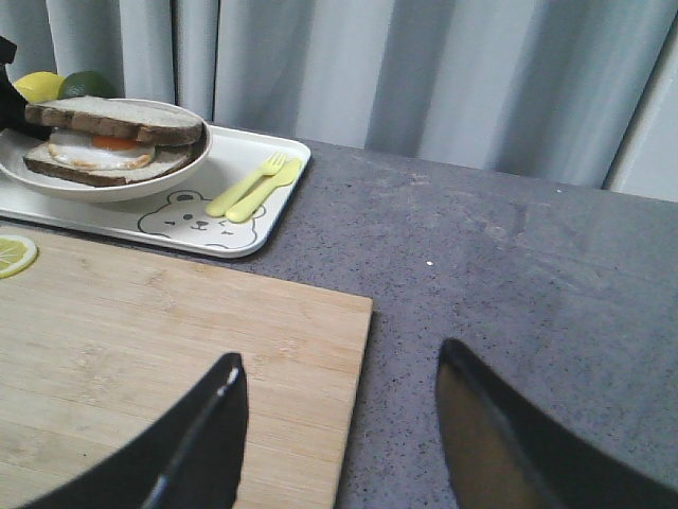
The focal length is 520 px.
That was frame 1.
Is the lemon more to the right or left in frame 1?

left

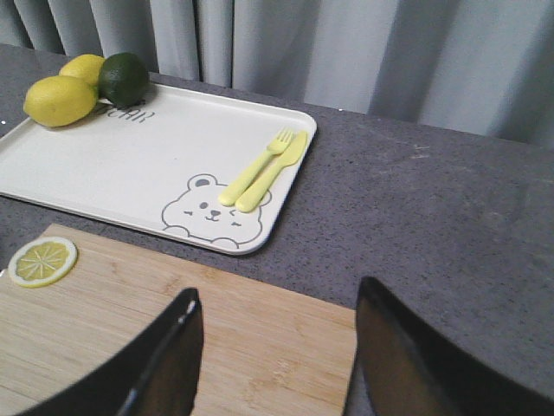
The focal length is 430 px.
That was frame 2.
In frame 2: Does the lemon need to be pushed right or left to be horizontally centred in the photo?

right

